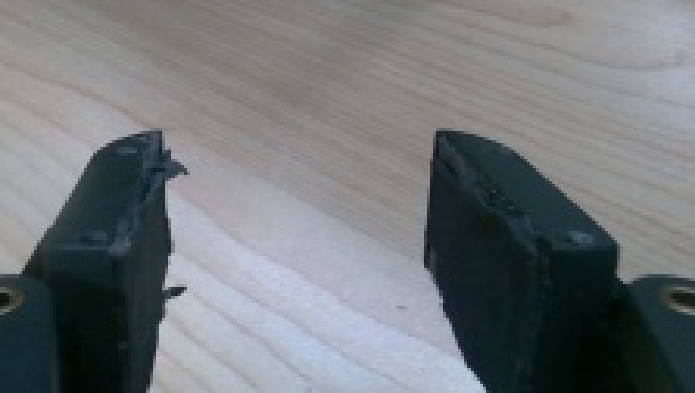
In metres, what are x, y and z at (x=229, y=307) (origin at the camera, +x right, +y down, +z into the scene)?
(-0.031, 0.029, 0.177)

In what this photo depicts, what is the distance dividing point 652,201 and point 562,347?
0.12m

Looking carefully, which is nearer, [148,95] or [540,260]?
[540,260]

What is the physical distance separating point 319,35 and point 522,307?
156 mm

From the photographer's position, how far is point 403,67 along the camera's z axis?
21.1 cm

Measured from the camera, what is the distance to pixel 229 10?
22.6 centimetres

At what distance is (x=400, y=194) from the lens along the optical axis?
190 millimetres

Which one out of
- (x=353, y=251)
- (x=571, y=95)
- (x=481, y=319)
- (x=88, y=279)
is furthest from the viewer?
(x=571, y=95)

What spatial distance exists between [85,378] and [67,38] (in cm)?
18.3

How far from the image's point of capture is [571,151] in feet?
0.64

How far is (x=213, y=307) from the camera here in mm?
177

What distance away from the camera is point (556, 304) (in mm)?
77

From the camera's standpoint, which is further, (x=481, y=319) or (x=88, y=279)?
(x=481, y=319)

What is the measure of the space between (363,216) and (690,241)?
80 millimetres

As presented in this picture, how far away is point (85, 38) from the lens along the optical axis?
0.733 feet

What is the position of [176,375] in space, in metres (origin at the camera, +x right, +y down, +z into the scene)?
(-0.043, 0.045, 0.169)

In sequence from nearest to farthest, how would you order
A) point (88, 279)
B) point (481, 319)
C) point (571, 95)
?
point (88, 279)
point (481, 319)
point (571, 95)

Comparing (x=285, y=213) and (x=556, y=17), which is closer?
(x=285, y=213)

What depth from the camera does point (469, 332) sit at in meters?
0.10

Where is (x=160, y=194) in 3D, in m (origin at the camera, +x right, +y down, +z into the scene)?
(-0.025, 0.000, 0.090)

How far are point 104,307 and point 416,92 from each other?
15.0cm

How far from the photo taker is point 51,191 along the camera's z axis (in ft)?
0.64

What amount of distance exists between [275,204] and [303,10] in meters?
0.07
